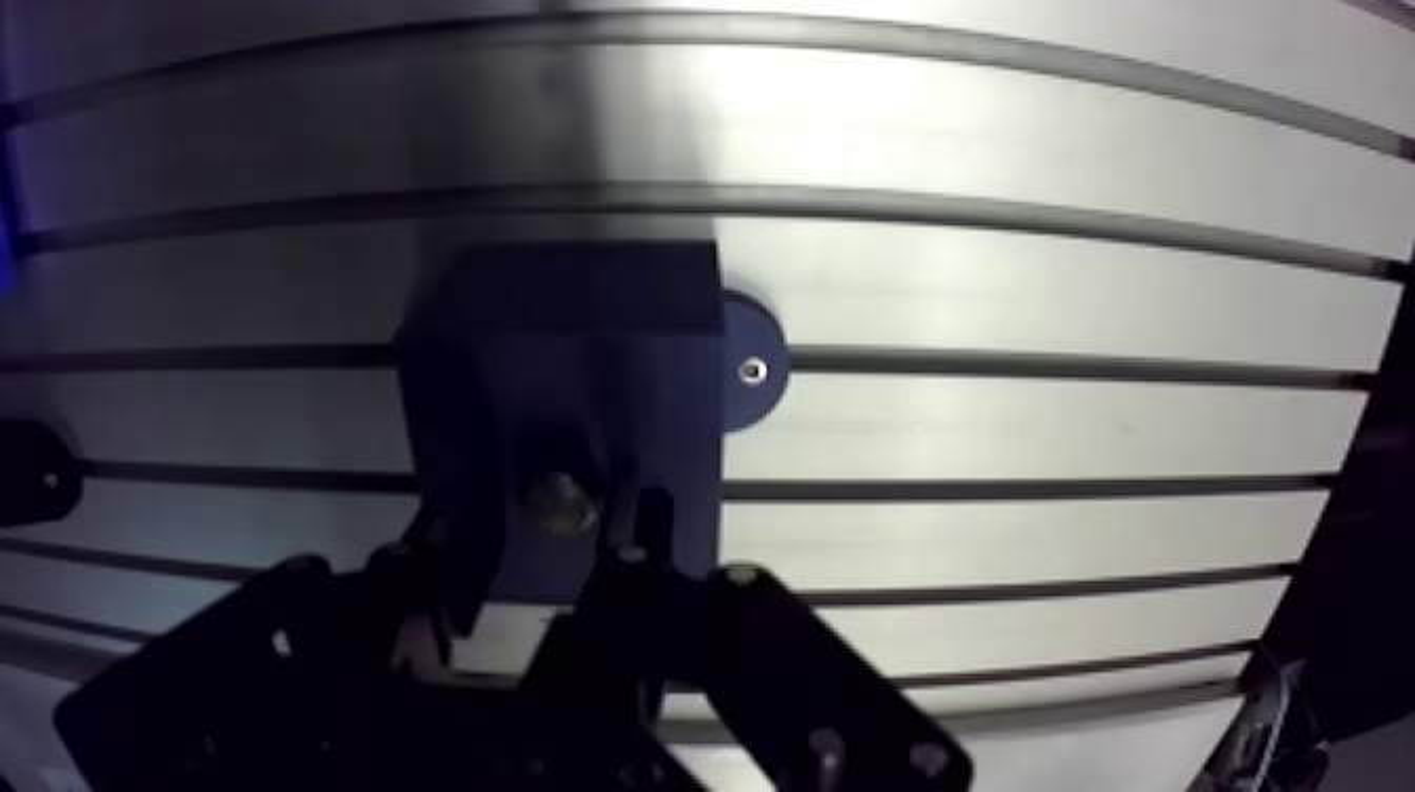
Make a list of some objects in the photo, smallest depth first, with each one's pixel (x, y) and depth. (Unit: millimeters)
- metal bolt: [559, 506]; 178 mm
- black plastic bracket: [41, 479]; 258 mm

